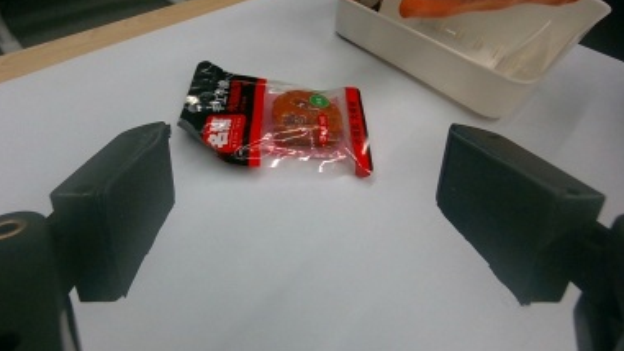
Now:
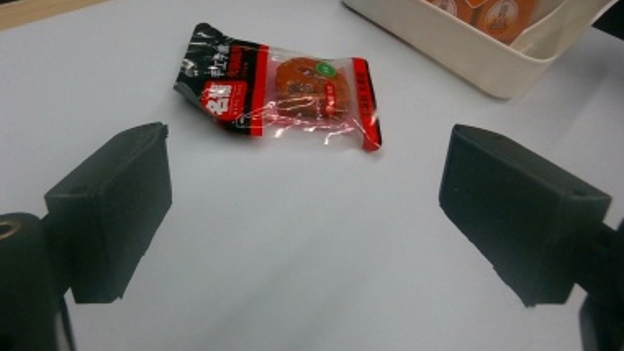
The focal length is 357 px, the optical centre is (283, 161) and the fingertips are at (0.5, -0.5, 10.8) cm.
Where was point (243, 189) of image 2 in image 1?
[242, 217]
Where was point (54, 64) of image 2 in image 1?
[70, 104]
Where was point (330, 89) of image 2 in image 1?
[322, 120]
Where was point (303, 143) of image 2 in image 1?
[298, 172]
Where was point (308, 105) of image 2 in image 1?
[302, 136]
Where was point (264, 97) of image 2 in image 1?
[261, 129]
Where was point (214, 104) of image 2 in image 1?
[215, 137]
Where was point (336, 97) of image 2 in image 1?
[329, 127]
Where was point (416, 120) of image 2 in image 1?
[408, 145]
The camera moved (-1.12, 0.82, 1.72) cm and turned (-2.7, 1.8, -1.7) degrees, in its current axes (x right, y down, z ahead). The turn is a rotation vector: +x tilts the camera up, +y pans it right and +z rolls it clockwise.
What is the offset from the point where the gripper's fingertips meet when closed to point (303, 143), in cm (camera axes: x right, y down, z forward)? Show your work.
Match in image 1: (298, 172)
Lens distortion: small
With the camera's turn undone = (298, 172) rotated by (2.7, -1.8, 1.7) degrees = (287, 155)
Disparity in x = 287 − 303 = -16 px
Pixels from centre = 287 − 283 = 4 px
Depth = (focal length × move right − pixels from centre × move ahead) ÷ disparity = (357 × (-1.12) − 4 × 1.72) ÷ (-16) = (-399.84 − 6.88) ÷ (-16) = -406.72 ÷ (-16) = 25.4 cm
Right of the camera = (x − centre x) × depth ÷ focal length = (303 − 283) × 25.4 ÷ 357 = 1.4 cm
Down from the camera = (y − centre y) × depth ÷ focal length = (143 − 161) × 25.4 ÷ 357 = -1.3 cm
From the fingertips = (right, down, depth) − fingertips = (1.4, -1.3, 25.4) − (0.5, -0.5, 10.8) = (0.9, -0.8, 14.6) cm
Between the fingers? no
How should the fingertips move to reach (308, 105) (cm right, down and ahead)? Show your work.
Match in image 1: (302, 136)
Lens distortion: small
With the camera's turn undone = (302, 136) rotated by (2.7, -1.8, 1.7) degrees = (292, 119)
Disparity in x = 292 − 308 = -16 px
Pixels from centre = 292 − 283 = 9 px
Depth = (focal length × move right − pixels from centre × move ahead) ÷ disparity = (357 × (-1.12) − 9 × 1.72) ÷ (-16) = (-399.84 − 15.48) ÷ (-16) = -415.32 ÷ (-16) = 26.0 cm
Right of the camera = (x − centre x) × depth ÷ focal length = (308 − 283) × 26.0 ÷ 357 = 1.8 cm
Down from the camera = (y − centre y) × depth ÷ focal length = (105 − 161) × 26.0 ÷ 357 = -4.1 cm
From the fingertips = (right, down, depth) − fingertips = (1.8, -4.1, 26.0) − (0.5, -0.5, 10.8) = (1.3, -3.6, 15.2) cm
Between the fingers? no
